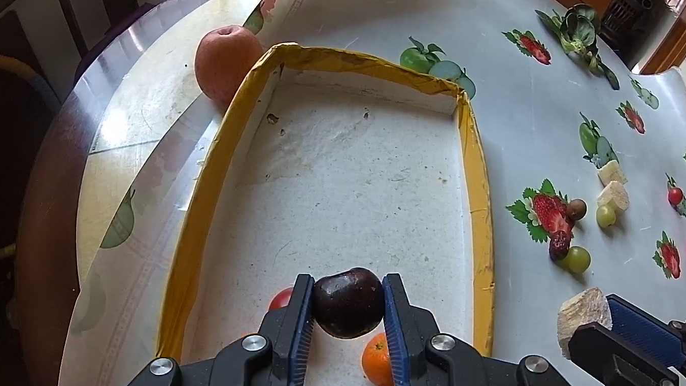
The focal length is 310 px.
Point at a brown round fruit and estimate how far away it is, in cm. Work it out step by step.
Location: (347, 301)
Edge pixels: (338, 273), (358, 336)
Size in pixels = sqrt((358 - 338)^2 + (336 - 273)^2) = 66 px
Actual size: about 2.5 cm
Depth = focal length * actual size / size in pixels = 310 * 2.5 / 66 = 11.7 cm
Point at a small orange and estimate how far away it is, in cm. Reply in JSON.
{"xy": [375, 361], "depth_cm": 15.8}
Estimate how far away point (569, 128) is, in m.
0.320
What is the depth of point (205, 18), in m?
0.403
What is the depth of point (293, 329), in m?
0.085
